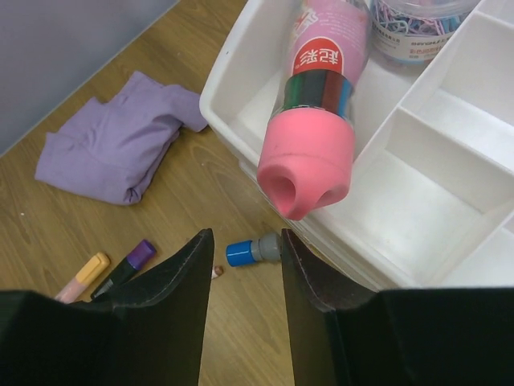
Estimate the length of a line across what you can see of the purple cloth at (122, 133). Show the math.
Physical span ≈ 21.0 cm
Edge pixels: (71, 191), (165, 86)
Span in pixels = √((165 − 71)² + (191 − 86)²) = 141 px
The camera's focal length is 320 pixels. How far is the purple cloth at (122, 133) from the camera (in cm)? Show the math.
Depth = focal length × physical span / span in pixels = 320 × 21.0 / 141 = 47.7 cm
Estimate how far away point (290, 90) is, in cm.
15.1
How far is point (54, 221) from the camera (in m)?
0.481
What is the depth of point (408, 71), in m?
0.190
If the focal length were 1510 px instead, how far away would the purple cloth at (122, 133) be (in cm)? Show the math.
Depth = focal length × physical span / span in pixels = 1510 × 21.0 / 141 = 224.9 cm
